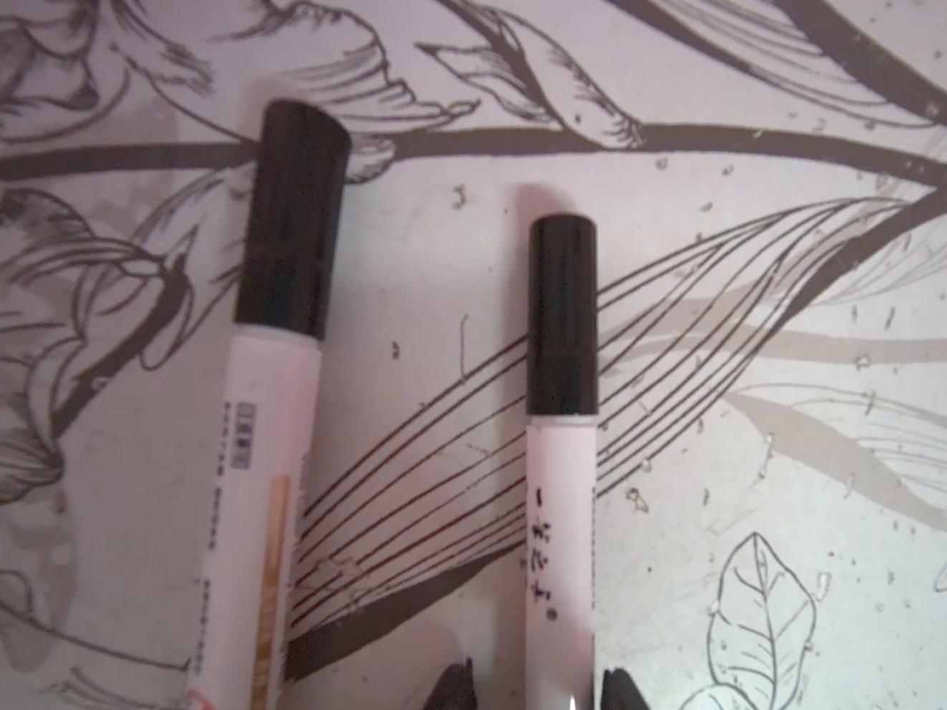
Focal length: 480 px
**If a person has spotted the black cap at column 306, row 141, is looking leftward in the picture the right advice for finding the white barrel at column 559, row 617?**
No.

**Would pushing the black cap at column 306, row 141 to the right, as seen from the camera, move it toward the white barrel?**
Yes.

